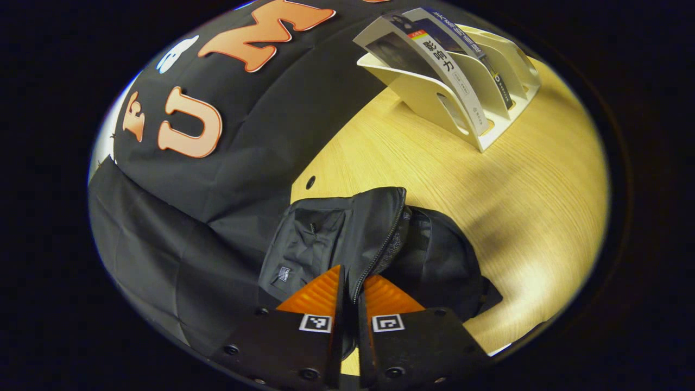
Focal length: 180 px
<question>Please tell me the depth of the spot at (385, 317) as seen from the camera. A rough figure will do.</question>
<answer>~61 millimetres</answer>
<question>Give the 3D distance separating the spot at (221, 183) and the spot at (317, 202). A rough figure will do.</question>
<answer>~543 millimetres</answer>
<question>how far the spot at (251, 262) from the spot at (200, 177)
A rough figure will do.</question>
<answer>~549 millimetres</answer>
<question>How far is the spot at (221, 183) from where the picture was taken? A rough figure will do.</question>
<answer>~628 millimetres</answer>
